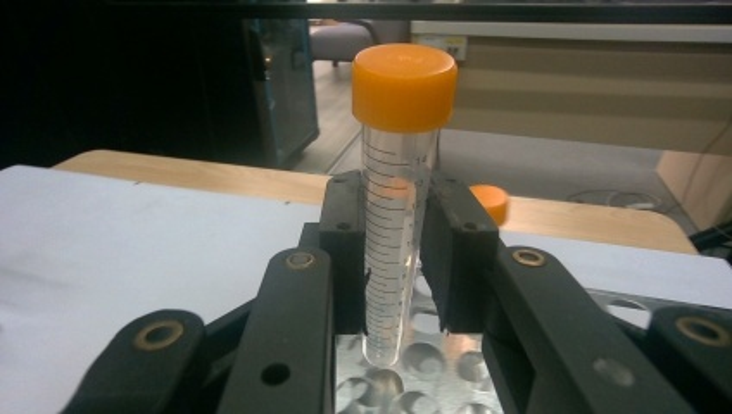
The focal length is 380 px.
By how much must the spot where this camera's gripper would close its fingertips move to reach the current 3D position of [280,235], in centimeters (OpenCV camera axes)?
(-9.0, 2.1, 24.5)

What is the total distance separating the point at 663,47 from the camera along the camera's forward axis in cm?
111.5

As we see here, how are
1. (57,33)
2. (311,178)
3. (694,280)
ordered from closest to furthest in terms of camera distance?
1. (694,280)
2. (311,178)
3. (57,33)

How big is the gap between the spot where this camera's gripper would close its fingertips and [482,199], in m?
0.06

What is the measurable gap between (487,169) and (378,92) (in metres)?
1.92

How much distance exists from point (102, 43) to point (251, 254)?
121.1 cm

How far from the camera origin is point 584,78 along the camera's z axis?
122.8cm

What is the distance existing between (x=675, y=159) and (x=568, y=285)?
2.07 meters

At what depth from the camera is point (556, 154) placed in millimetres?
2013

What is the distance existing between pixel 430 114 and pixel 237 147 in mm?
1553

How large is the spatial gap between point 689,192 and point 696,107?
0.42 metres

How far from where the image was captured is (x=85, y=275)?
1.039ft

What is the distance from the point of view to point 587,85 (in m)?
1.23

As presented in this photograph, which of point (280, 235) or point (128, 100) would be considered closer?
point (280, 235)

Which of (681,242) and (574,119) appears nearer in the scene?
(681,242)

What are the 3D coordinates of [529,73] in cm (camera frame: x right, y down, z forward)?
(55.9, -45.7, 127.7)

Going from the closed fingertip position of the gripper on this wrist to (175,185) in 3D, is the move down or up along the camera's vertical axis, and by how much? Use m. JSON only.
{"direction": "up", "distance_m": 0.034}

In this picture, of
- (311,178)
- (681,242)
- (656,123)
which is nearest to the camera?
(681,242)

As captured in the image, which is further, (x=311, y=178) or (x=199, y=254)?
(x=311, y=178)

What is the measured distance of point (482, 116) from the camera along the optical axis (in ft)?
4.59

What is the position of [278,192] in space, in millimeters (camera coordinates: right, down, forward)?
(-107, -18, 462)

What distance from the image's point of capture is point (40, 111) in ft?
3.54

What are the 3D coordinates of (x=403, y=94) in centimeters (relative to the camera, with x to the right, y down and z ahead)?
(0.6, -1.9, 6.4)

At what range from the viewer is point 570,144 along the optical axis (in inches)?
82.83

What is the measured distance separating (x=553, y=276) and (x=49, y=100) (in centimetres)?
144.9

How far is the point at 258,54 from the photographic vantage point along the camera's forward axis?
139.8 centimetres

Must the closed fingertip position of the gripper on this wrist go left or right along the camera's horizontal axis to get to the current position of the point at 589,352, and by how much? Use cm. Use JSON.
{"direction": "right", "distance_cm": 1.9}
